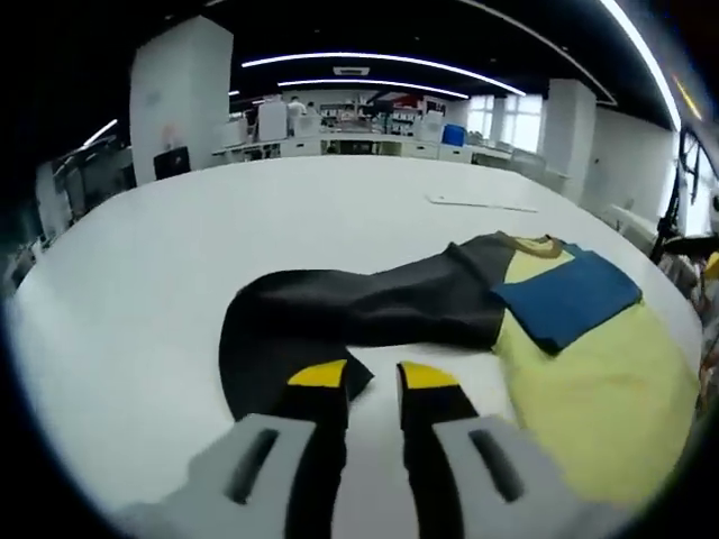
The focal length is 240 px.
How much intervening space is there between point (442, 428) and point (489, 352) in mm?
121

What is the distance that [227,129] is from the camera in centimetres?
173.7

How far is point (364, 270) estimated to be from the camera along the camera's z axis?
0.803 ft

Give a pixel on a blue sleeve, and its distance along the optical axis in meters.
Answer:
(567,298), 0.200 meters

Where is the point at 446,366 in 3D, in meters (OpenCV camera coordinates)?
(0.054, 0.070, 0.150)

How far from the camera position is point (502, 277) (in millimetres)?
233

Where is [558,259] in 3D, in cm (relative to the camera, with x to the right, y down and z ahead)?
(28.5, -1.1, 27.6)

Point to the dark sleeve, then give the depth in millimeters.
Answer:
[337,326], 163 millimeters

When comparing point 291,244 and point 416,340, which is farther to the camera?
point 291,244

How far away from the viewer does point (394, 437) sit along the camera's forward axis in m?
0.109

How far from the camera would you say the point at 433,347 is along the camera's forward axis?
0.541 ft

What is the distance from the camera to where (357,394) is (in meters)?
0.131

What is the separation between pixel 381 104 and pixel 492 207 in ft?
19.626

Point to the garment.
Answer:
(595,381)

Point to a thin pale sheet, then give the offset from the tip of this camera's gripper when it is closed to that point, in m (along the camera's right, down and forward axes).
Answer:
(483,203), offset (0.251, -0.190, 0.342)

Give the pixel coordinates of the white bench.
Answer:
(169, 258)

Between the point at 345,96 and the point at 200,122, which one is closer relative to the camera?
the point at 200,122

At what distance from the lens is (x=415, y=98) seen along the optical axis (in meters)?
5.243

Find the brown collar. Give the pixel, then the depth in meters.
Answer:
(537,241), 0.317 meters

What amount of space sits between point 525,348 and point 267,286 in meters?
0.204

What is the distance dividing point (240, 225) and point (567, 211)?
0.862 metres

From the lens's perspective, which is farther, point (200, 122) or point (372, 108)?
point (372, 108)

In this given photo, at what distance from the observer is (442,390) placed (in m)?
0.085
